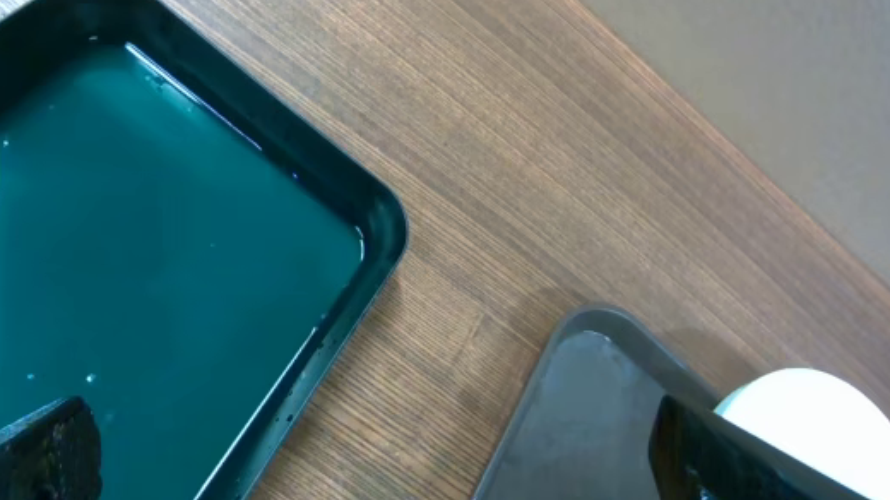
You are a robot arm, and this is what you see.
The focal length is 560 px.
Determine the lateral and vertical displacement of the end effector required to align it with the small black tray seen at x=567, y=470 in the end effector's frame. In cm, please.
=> 10.1 cm right, 16.9 cm down
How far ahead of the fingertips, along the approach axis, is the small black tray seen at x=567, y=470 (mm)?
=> Roughly 136 mm
